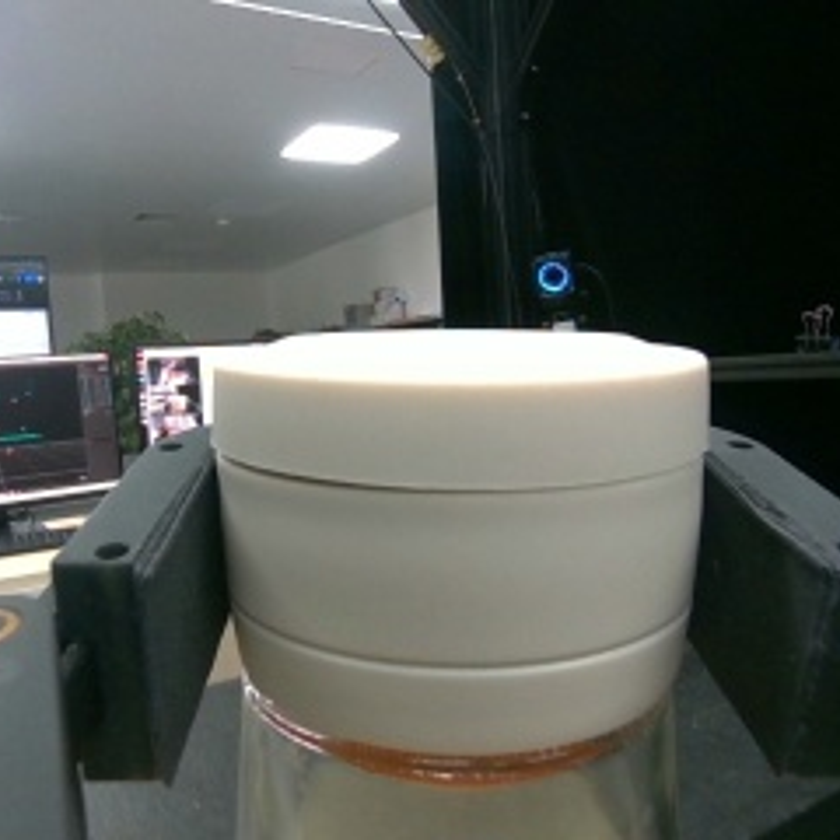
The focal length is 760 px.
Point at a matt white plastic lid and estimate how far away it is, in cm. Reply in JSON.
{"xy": [460, 460], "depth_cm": 7.2}
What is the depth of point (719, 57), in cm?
98.5
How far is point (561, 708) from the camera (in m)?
0.08
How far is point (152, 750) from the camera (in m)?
0.08
